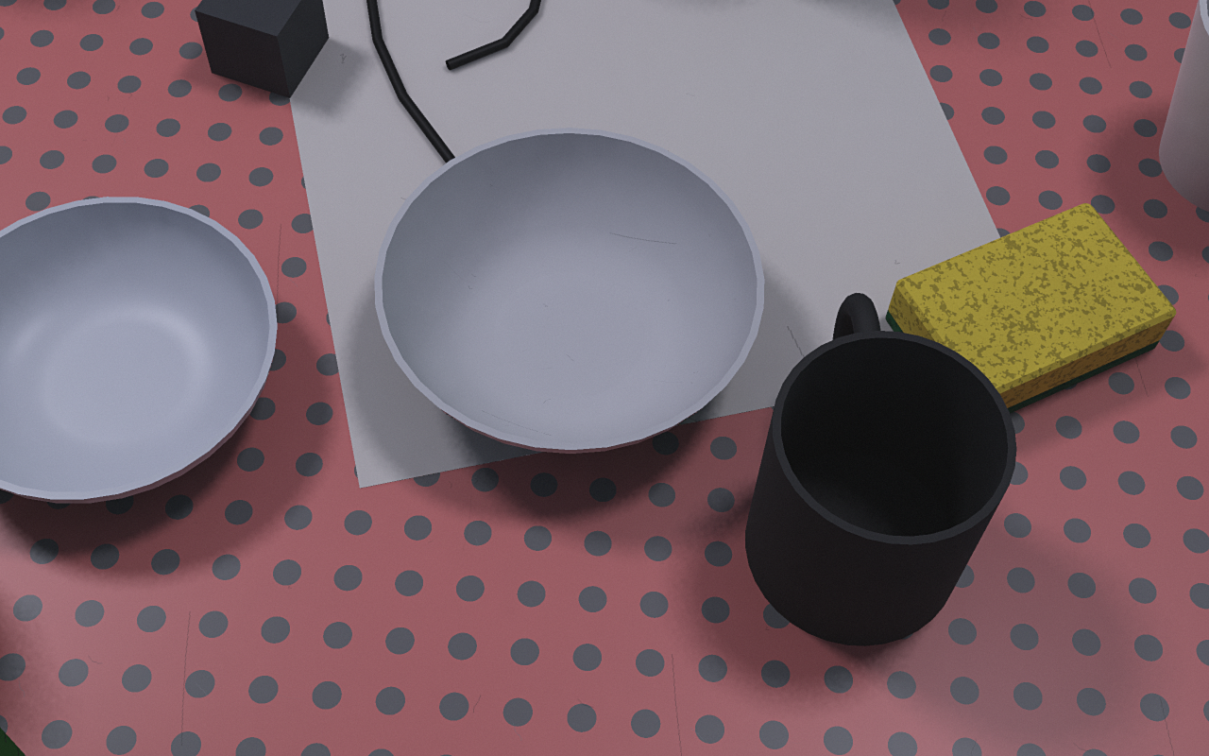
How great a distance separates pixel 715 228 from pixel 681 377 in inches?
2.59

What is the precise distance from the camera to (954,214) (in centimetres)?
71.0

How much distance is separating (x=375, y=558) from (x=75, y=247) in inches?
7.44

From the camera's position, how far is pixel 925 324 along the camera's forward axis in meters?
0.647

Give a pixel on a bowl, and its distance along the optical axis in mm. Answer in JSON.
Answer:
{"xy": [125, 346], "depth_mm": 658}

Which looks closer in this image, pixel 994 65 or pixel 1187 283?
pixel 1187 283

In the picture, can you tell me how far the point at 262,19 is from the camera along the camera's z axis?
70.5 cm

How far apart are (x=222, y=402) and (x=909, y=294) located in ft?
0.934

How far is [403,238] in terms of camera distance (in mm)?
648

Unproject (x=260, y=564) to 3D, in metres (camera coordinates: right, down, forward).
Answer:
(-0.134, 0.072, 0.613)

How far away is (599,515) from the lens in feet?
2.060

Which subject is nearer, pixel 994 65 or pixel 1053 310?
pixel 1053 310

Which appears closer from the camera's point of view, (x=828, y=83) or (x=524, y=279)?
(x=524, y=279)

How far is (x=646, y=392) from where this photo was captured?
0.650 m

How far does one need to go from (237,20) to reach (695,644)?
344mm

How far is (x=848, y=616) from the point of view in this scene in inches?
22.84

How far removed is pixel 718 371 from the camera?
0.628 meters

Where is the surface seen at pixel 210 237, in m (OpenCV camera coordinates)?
(-0.164, -0.058, 0.656)
